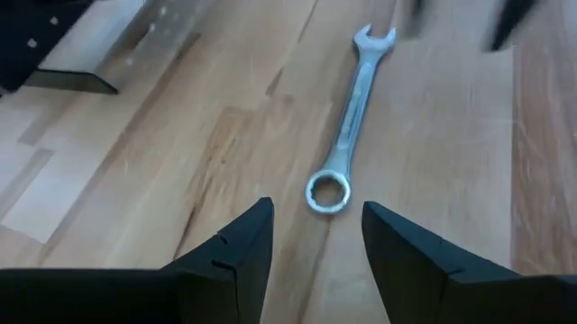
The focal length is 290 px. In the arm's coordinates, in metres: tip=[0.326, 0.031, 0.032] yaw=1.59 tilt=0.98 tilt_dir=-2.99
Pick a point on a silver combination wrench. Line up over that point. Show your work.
Silver combination wrench: pixel (350, 117)
Spot straight below the gripper: (325, 240)
Error right in the image ≈ 0.018 m
Error up in the image ≈ 0.065 m
Image right, in the arm's axes = (cos(yaw), sin(yaw)) = (cos(1.59), sin(1.59)) = (-0.019, 1.000)
Image up, in the arm's axes = (-sin(yaw), cos(yaw)) = (-1.000, -0.019)
Move = error right * image right + error up * image up = 0.018 * (-0.019, 1.000) + 0.065 * (-1.000, -0.019) = (-0.065, 0.017) m
Target = tip + move = (0.326, 0.031) + (-0.065, 0.017) = (0.261, 0.048) m
Distance to move = sqrt((-0.065)^2 + 0.017^2) = 0.067 m
Lined up before the move (within 0.02 m)? 0.067 >= 0.02, so no
